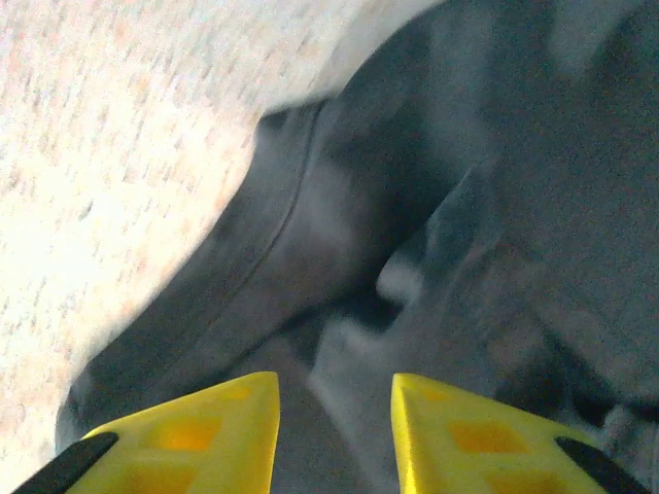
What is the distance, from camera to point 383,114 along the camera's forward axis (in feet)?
0.51

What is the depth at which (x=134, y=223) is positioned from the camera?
167 mm

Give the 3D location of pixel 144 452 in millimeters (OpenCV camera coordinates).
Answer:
(-28, 31, 59)

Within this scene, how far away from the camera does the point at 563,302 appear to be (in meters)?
0.16

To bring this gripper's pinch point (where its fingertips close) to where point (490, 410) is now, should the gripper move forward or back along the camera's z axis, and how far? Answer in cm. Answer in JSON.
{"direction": "back", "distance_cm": 2.2}

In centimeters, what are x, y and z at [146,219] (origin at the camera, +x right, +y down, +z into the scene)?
(-7.6, -1.1, 16.6)

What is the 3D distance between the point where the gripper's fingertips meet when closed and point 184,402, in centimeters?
3.4

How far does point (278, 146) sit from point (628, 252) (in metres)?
0.14

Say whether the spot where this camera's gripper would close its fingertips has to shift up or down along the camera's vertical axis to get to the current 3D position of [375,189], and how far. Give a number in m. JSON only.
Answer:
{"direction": "up", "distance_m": 0.056}

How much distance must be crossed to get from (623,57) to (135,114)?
187 millimetres

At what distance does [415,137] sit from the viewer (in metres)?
0.15

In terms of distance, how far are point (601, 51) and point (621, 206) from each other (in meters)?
0.06

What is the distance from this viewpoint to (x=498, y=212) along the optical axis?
0.16 meters

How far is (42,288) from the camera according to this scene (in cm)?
17.4

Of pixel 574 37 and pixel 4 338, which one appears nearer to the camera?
pixel 574 37

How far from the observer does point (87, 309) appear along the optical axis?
0.17 m

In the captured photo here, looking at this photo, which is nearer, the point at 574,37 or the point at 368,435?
the point at 574,37

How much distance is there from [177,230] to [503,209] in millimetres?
132

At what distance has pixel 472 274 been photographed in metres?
0.16

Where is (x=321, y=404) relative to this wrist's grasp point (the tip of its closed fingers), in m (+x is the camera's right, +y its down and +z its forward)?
(-0.005, 0.035, 0.082)

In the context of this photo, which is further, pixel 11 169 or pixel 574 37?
pixel 11 169

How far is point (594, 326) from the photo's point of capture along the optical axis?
163 mm

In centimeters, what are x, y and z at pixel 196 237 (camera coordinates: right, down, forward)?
(-5.5, -0.4, 16.6)

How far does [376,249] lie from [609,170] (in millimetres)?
95

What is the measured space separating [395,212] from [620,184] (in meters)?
0.09
